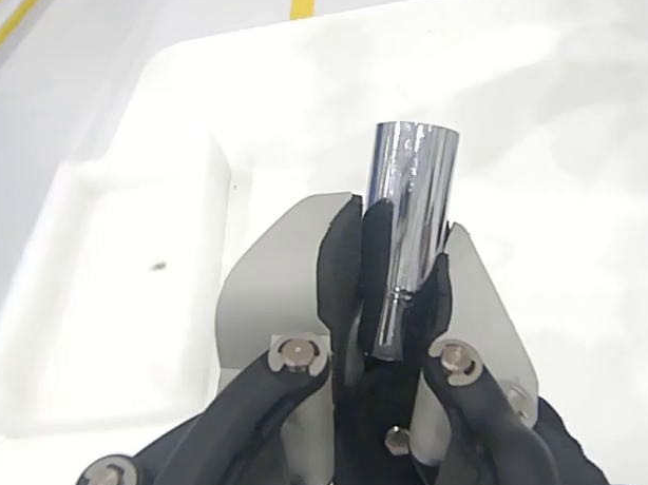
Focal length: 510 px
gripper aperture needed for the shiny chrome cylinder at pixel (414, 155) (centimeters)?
2 centimeters.
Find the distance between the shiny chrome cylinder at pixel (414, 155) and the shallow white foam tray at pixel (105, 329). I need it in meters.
0.36 meters.
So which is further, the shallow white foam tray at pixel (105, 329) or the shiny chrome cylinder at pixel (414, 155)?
The shallow white foam tray.
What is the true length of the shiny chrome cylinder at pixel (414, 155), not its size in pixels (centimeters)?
5 centimeters.
